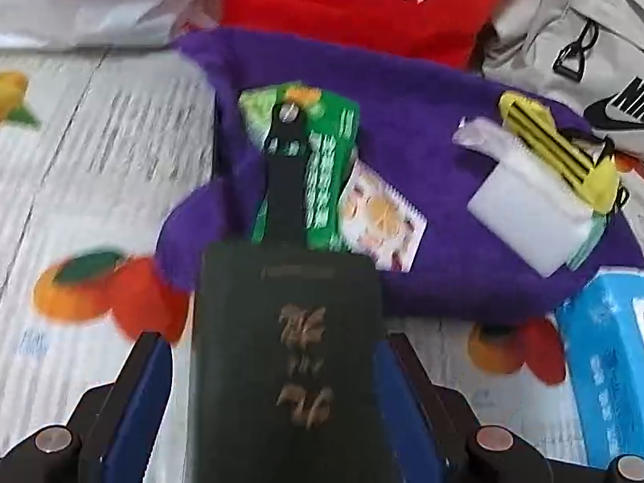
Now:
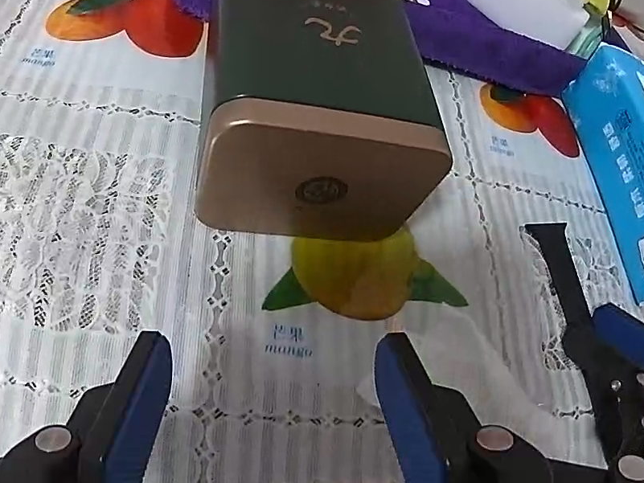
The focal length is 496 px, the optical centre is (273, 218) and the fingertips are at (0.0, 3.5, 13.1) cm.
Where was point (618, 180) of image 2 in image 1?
[598, 414]
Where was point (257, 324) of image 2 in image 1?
out of view
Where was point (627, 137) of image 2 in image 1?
[612, 376]
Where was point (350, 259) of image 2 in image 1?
out of view
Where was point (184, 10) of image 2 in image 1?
[169, 285]
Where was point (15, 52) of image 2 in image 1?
[7, 333]
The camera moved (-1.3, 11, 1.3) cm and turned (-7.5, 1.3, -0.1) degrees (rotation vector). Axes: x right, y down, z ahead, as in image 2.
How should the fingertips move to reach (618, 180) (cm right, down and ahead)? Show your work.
Match in image 1: (598, 414)
Lens distortion: too large to triangulate
Depth by eye ≈ 24.3 cm
Right of the camera ≈ 20.7 cm
Down from the camera ≈ -2.3 cm
Offset = (right, down, depth) − fingertips = (20.7, -2.3, 24.3) − (0.0, 3.5, 13.1) = (20.7, -5.8, 11.2) cm
Between the fingers? no
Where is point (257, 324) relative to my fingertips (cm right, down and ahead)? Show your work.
Match in image 1: out of view, so can't triangulate
Depth by eye ≈ 17.2 cm
Right of the camera = (x − centre x) × depth ÷ focal length = (257 − 273) × 17.2 ÷ 496 = -0.6 cm
Down from the camera = (y − centre y) × depth ÷ focal length = (324 − 218) × 17.2 ÷ 496 = 3.7 cm
Offset = (right, down, depth) − fingertips = (-0.6, 3.7, 17.2) − (0.0, 3.5, 13.1) = (-0.6, 0.2, 4.1) cm
Between the fingers? no
